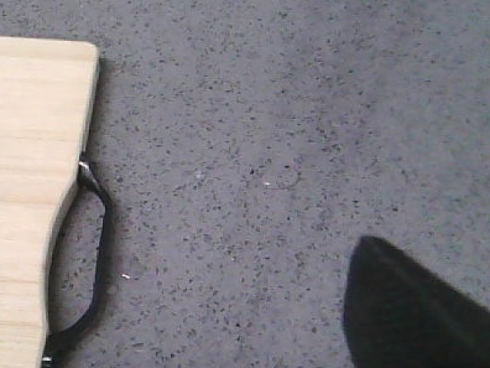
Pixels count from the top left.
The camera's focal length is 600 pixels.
Could you estimate how far the black handle at x=60, y=341 is from the fingertips of the gripper? Answer: 16.7cm
